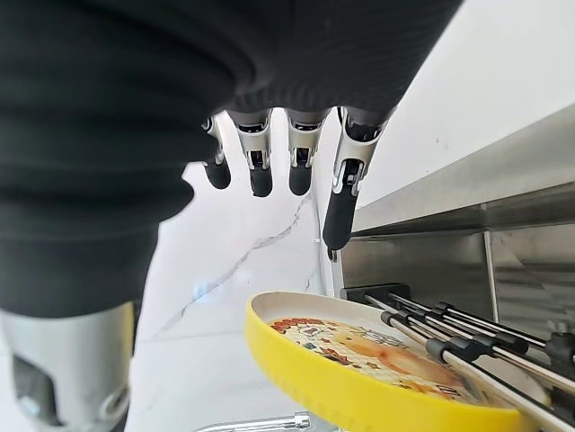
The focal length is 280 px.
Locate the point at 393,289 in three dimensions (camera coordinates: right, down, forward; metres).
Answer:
(0.160, 0.077, 0.372)

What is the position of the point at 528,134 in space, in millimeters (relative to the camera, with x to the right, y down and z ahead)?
(101, -38, 110)

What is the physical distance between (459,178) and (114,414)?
0.18m

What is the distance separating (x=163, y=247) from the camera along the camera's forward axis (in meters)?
0.54

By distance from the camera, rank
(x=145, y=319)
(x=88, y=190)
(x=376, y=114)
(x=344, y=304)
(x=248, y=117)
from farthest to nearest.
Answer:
(x=145, y=319), (x=344, y=304), (x=248, y=117), (x=376, y=114), (x=88, y=190)

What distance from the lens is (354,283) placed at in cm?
38.7

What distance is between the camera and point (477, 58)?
132mm

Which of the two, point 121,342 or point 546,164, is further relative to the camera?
point 546,164

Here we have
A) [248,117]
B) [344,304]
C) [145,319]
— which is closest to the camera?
[248,117]

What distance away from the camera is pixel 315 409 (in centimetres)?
14.9

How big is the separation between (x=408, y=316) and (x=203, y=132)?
0.27m

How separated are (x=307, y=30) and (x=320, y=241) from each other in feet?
1.64

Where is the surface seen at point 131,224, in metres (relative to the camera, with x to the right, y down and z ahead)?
(-0.027, -0.001, 0.055)

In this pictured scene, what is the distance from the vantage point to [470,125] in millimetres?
141

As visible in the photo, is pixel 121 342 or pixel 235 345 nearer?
pixel 121 342

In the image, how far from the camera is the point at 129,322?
0.07 metres

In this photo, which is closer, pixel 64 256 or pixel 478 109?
pixel 64 256

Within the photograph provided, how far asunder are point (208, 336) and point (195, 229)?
20.6 centimetres

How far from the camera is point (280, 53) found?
0.06 metres

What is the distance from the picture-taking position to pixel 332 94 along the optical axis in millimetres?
77

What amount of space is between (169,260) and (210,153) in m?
0.52

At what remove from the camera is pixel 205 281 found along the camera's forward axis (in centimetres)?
54.4
